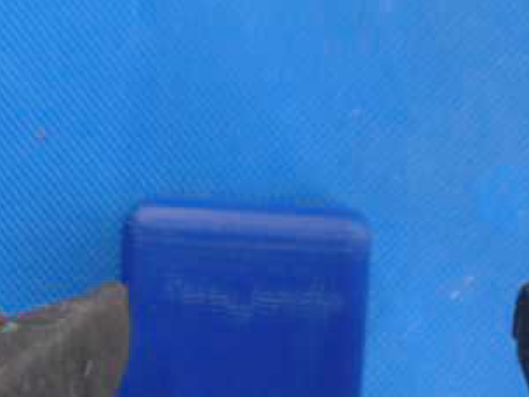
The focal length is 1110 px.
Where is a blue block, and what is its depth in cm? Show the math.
Location: (247, 298)
Opposite edges: (131, 315), (362, 327)
Size in the image = √((362 - 131)² + (327 - 315)²) = 231 px
True size ≈ 3.5 cm
Distance = focal length × true size / size in the image = 1110 × 3.5 / 231 = 16.8 cm
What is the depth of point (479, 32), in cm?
20.9
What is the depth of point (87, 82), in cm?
20.6
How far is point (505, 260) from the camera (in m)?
0.211
